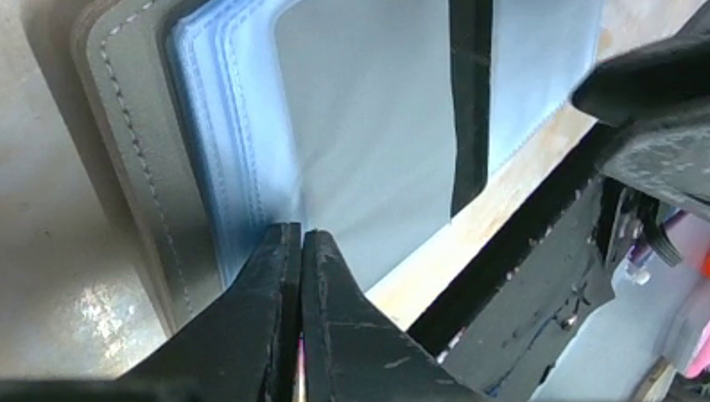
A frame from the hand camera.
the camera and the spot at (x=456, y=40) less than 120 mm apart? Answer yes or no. no
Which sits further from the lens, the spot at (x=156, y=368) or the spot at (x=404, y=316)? the spot at (x=404, y=316)
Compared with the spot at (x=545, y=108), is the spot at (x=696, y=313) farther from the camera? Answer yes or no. yes
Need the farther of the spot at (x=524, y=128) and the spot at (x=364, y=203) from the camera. the spot at (x=524, y=128)
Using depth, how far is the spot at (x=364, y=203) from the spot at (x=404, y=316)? approximately 83 mm
